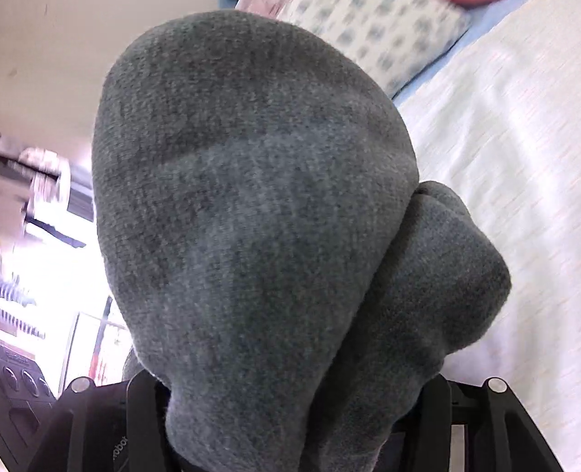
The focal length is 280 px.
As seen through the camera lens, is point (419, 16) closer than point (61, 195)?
Yes

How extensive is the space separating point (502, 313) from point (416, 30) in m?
0.52

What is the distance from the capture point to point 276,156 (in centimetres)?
5.6

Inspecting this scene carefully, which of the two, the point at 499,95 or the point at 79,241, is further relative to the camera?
the point at 79,241

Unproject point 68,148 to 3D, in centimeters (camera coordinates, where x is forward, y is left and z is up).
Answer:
(108.5, 116.2, 46.6)

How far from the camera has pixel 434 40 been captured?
40.5cm

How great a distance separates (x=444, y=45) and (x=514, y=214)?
14.35 inches

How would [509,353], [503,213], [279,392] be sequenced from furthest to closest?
[503,213], [509,353], [279,392]

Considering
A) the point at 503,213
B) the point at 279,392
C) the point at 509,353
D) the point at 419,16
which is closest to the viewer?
the point at 279,392

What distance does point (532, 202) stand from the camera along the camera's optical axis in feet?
0.67

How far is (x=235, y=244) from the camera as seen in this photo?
0.05 meters

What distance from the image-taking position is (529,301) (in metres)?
0.18

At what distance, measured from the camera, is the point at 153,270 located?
0.06 metres

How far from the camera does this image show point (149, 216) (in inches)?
2.15

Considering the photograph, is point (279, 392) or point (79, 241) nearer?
point (279, 392)

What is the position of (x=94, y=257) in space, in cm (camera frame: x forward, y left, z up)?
(218.3, 184.3, -19.3)

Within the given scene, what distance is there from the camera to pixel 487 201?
25.4 cm

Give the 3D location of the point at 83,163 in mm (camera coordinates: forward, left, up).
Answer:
(1181, 1115, 398)

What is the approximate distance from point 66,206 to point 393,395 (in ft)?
9.30

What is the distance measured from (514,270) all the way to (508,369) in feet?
0.31

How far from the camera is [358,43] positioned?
459mm

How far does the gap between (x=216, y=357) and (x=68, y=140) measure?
160.1cm

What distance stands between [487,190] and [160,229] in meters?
0.33
